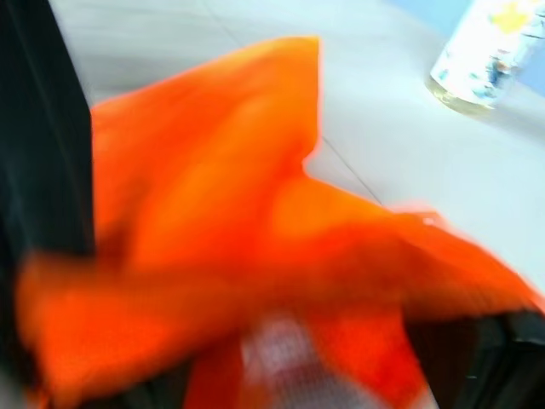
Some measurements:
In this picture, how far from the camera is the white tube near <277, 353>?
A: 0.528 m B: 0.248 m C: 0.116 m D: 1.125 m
C
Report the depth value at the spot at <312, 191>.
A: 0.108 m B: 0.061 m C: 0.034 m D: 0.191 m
D
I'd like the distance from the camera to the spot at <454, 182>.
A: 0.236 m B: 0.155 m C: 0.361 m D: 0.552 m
A
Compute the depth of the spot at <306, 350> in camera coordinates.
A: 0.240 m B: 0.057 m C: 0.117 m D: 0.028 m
C
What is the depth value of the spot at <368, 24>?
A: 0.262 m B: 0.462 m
B
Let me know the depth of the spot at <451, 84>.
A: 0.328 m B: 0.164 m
A
